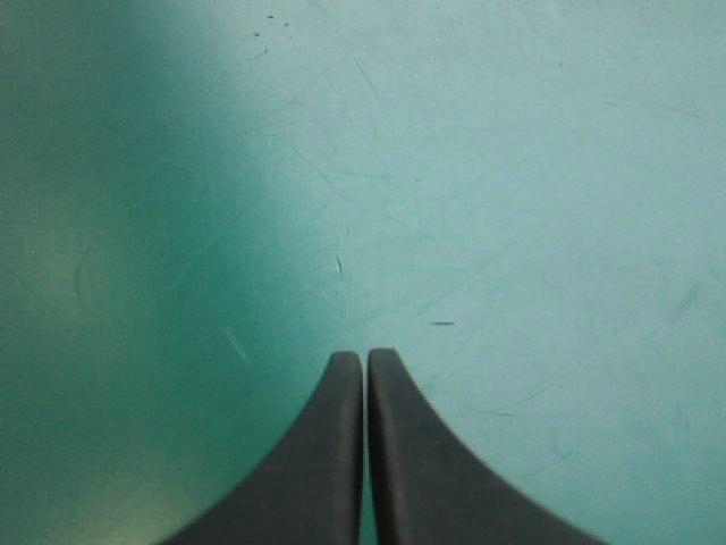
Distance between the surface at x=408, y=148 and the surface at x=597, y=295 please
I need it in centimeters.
10.5 centimeters
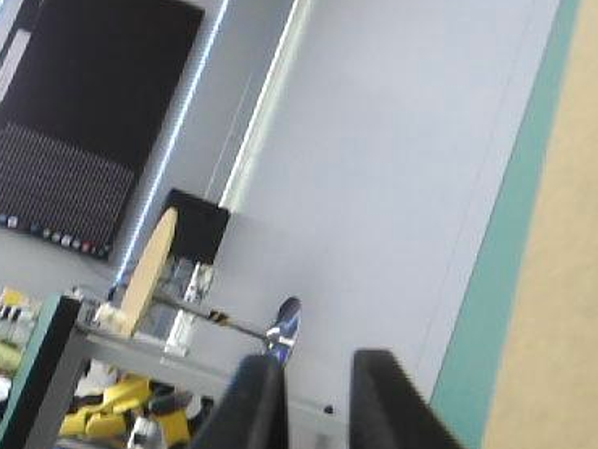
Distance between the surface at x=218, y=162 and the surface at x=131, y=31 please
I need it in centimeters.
78.4 centimeters
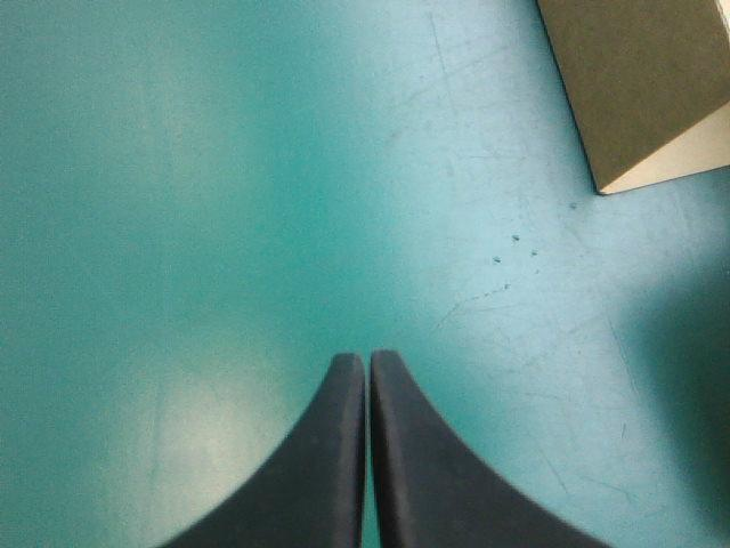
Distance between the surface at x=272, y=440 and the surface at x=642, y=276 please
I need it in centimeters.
18.3 centimeters
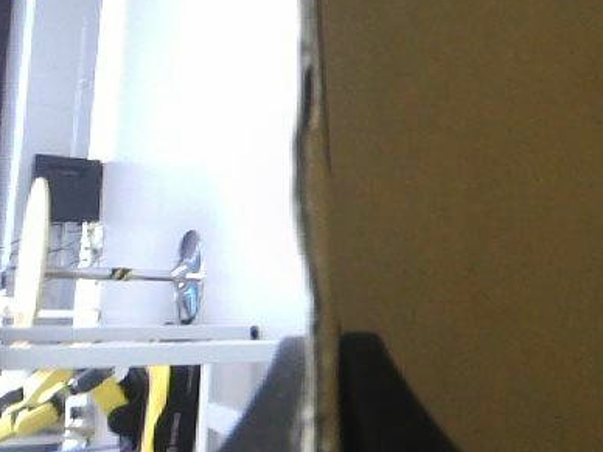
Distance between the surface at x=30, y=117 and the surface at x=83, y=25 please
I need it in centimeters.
52.5 centimeters
